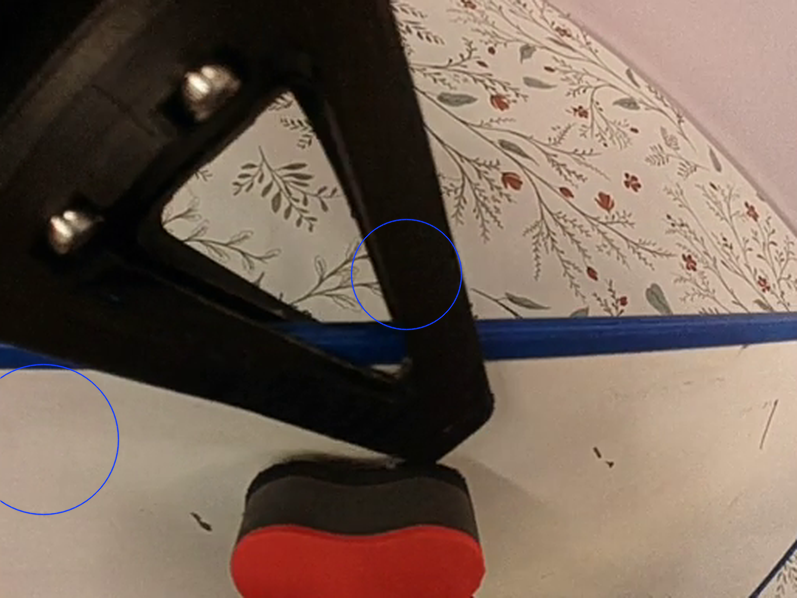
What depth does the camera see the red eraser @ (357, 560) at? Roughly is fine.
69 millimetres.

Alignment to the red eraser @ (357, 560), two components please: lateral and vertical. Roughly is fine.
Left: 1 millimetre; up: 27 millimetres.

